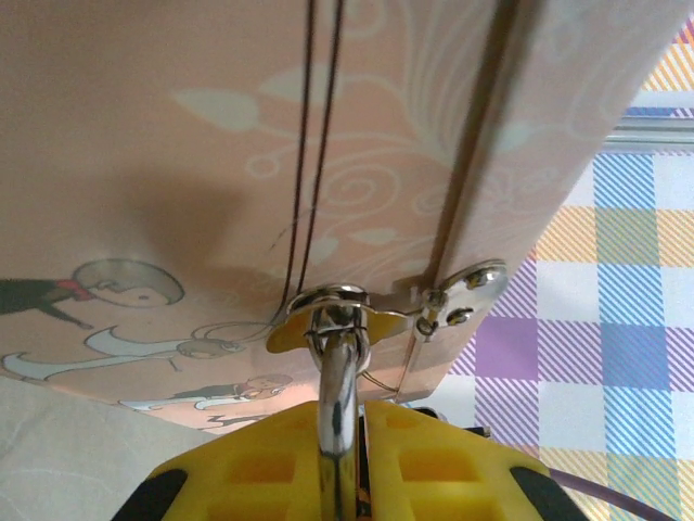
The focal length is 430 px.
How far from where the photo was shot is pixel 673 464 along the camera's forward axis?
22.31 inches

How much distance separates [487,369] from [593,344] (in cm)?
15.6

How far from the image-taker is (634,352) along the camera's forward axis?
23.61 inches

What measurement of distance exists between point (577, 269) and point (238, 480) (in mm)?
677

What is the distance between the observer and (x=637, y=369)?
1.951ft

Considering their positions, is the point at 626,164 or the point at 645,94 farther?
the point at 626,164

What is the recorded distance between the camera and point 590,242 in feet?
2.095

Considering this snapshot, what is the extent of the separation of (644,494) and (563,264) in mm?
323

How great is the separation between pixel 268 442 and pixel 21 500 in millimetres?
119

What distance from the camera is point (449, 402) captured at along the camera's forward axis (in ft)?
2.000

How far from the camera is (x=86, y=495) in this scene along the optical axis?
6.48 inches

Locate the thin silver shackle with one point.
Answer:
[336, 369]

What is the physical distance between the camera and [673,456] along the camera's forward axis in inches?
22.36

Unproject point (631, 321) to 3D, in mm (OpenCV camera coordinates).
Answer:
(420, 86, 609)

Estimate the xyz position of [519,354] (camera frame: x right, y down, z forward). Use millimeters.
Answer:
(260, 134, 614)

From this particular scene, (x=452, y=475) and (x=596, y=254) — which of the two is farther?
(x=596, y=254)

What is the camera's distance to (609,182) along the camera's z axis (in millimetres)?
654
